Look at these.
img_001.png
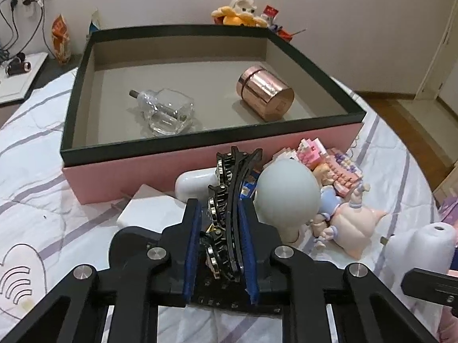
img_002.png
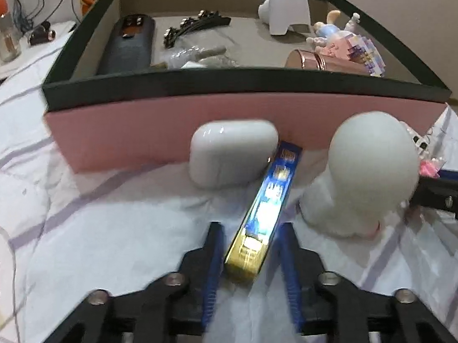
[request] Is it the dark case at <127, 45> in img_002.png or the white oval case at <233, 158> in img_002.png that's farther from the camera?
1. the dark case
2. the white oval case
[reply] 1
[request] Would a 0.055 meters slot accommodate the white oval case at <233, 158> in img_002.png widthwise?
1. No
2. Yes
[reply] 2
